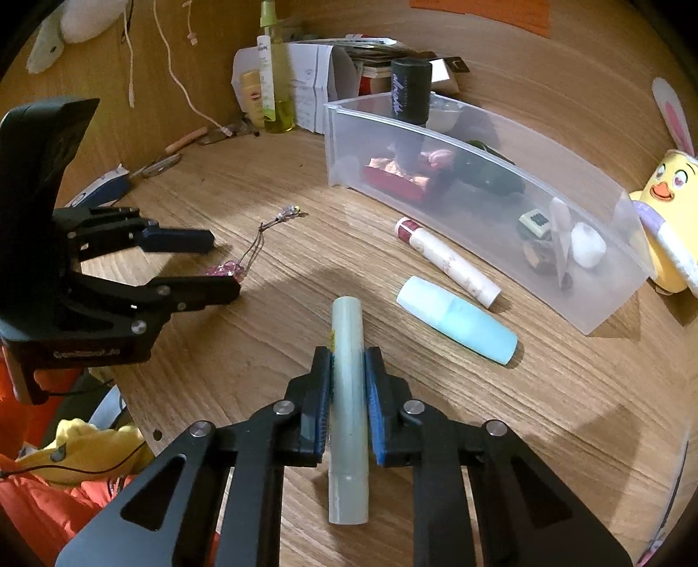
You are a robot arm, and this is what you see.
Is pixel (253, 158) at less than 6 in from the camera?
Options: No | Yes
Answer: No
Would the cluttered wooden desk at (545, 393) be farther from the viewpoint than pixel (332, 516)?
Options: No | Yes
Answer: Yes
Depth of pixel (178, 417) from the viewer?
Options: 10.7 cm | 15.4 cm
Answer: 10.7 cm
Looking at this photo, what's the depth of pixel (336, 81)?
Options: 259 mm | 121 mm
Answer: 259 mm
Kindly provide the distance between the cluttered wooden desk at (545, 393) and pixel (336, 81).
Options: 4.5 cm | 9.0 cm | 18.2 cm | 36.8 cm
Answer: 36.8 cm
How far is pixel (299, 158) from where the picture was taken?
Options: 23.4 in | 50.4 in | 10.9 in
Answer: 10.9 in
